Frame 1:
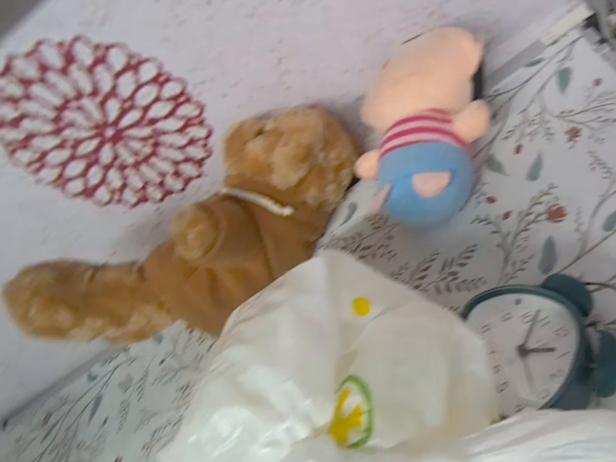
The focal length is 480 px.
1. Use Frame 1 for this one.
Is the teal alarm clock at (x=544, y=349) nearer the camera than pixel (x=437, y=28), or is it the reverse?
The teal alarm clock at (x=544, y=349) is closer.
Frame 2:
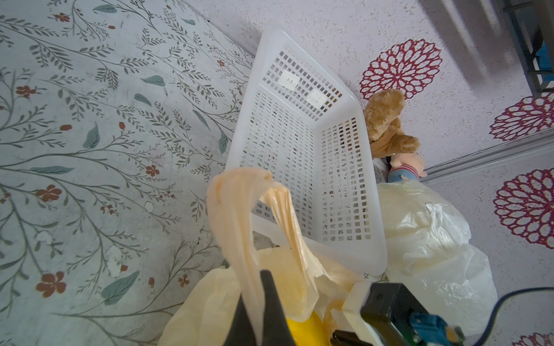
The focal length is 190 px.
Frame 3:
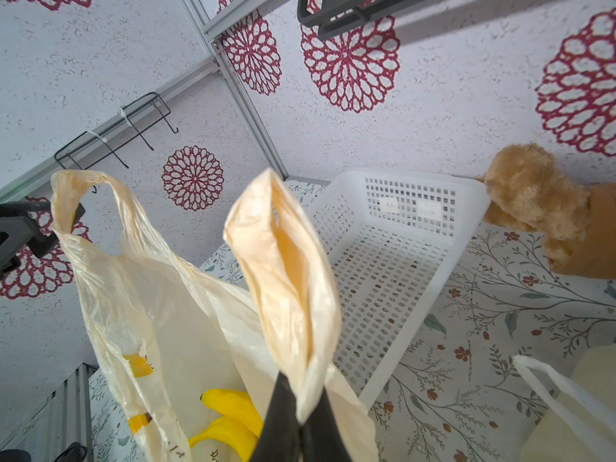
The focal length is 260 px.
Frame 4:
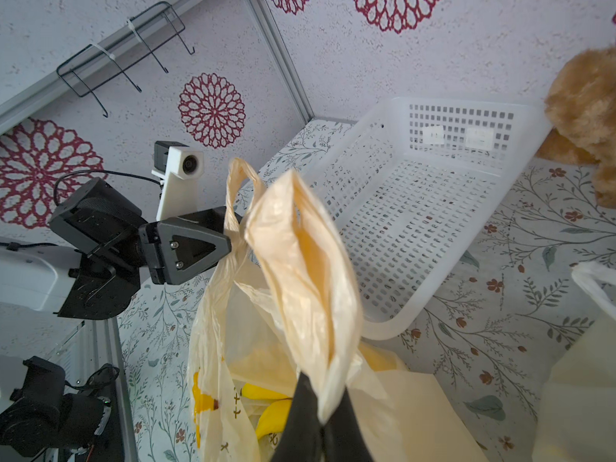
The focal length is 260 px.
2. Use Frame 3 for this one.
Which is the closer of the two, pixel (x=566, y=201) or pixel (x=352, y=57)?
Pixel (x=566, y=201) is the nearer one.
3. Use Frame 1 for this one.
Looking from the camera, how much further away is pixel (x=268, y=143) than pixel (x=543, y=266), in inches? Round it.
5 in farther.
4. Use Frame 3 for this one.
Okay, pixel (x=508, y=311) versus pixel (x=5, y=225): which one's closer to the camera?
Closer: pixel (x=5, y=225)
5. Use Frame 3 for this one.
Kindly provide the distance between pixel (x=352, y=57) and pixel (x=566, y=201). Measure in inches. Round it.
~15 in
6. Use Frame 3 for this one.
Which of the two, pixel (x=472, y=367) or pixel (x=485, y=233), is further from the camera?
Farther: pixel (x=485, y=233)
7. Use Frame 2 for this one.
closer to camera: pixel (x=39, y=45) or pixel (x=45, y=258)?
Pixel (x=45, y=258), by the look of it.
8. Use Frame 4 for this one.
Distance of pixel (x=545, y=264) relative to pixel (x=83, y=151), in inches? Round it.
Approximately 32 in.
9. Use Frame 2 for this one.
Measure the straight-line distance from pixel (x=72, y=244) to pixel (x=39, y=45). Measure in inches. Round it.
Just about 9 in.
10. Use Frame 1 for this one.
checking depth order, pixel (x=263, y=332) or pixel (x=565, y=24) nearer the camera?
Should be pixel (x=263, y=332).
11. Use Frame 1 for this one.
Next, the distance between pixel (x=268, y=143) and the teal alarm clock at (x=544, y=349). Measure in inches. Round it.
Best guess: 12 in.
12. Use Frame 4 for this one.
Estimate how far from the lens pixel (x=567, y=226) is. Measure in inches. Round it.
It's 12 in away.
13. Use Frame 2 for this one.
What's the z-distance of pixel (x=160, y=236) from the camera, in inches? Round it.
Depth: 8 in.
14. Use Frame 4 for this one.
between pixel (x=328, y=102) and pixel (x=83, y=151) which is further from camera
The farther one is pixel (x=328, y=102).
